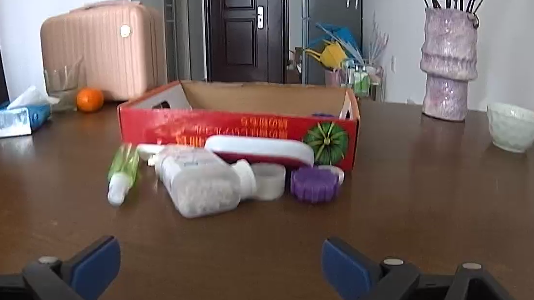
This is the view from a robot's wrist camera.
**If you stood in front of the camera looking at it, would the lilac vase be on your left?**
yes

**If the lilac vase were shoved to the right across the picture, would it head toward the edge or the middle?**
the edge

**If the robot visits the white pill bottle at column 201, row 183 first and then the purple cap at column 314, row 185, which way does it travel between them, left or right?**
right

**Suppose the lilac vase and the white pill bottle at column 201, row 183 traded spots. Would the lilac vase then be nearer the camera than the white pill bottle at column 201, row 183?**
yes

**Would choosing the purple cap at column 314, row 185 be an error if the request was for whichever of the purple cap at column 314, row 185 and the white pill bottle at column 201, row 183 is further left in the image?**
yes

